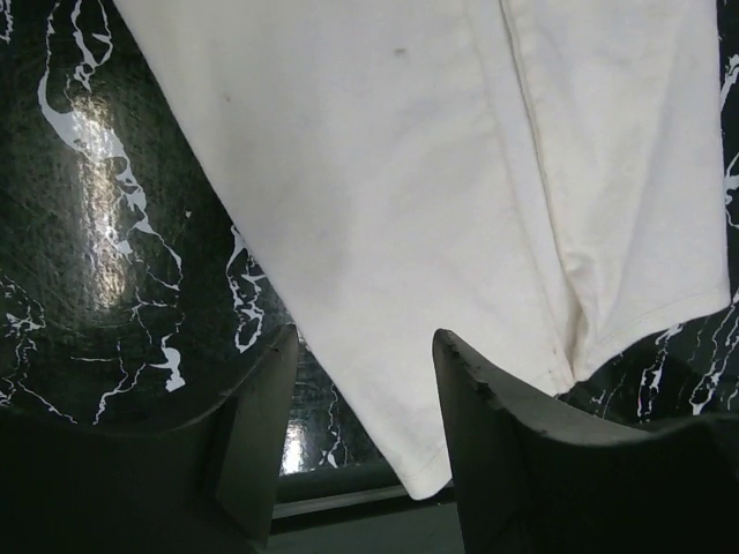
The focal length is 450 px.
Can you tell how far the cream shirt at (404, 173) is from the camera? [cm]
Around 20 cm.
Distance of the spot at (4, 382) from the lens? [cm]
Around 19 cm.
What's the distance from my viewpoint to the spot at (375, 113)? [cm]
Around 19 cm.
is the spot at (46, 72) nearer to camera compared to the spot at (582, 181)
Yes.
